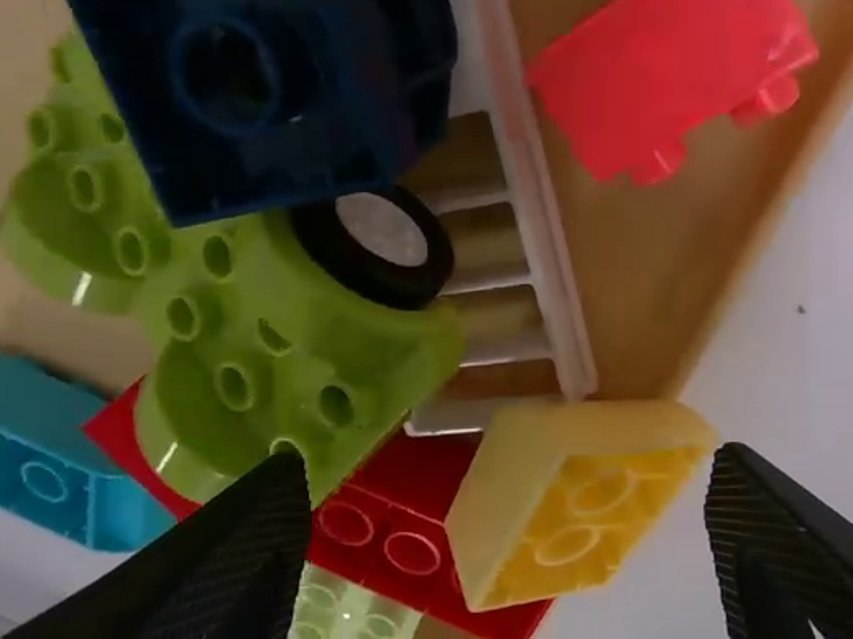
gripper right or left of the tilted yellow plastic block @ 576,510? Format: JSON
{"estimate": "left"}

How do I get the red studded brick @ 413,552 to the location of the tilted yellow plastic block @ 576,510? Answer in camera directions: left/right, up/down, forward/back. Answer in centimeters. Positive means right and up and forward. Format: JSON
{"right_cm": 3, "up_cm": 2, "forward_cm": -3}

